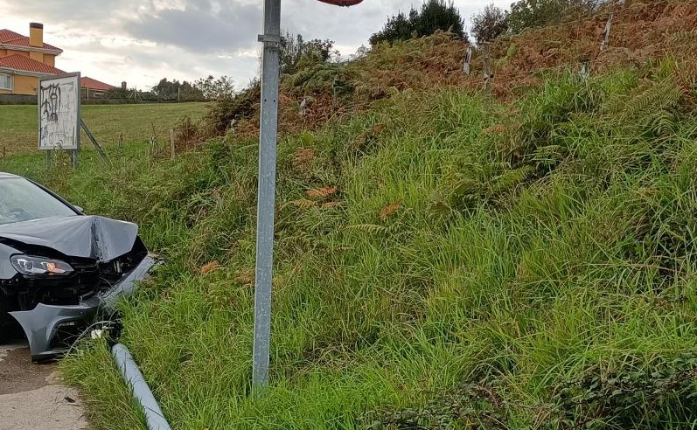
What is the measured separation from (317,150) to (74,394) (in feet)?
12.4

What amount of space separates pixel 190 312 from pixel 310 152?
2.65 m

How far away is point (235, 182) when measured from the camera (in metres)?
8.27

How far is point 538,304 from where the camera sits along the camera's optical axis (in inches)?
146

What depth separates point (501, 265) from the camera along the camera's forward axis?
13.6 ft

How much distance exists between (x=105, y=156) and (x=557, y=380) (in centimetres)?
1282

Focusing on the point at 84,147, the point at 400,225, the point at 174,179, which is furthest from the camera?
the point at 84,147

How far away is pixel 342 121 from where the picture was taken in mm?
8486

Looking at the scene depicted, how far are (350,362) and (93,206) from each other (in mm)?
8267

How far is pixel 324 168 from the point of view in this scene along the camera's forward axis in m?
7.34

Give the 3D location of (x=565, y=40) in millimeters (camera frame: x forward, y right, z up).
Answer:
(8440, 2675, 2155)

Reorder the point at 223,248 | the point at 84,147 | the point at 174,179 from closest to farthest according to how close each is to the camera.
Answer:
the point at 223,248
the point at 174,179
the point at 84,147

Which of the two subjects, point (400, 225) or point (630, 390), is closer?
point (630, 390)

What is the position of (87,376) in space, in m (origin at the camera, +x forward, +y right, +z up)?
(5.20, -1.94, -1.19)

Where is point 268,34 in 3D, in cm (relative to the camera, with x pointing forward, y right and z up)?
(383, -45, 102)

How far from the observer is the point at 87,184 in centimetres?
1231

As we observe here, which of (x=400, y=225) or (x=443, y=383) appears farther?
(x=400, y=225)

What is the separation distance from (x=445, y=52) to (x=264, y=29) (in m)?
6.85

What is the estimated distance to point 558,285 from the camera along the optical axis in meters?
3.80

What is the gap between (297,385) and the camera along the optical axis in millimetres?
3925

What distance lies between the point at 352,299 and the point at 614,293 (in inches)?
67.7

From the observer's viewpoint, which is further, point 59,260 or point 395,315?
point 59,260

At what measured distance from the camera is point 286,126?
9525 mm
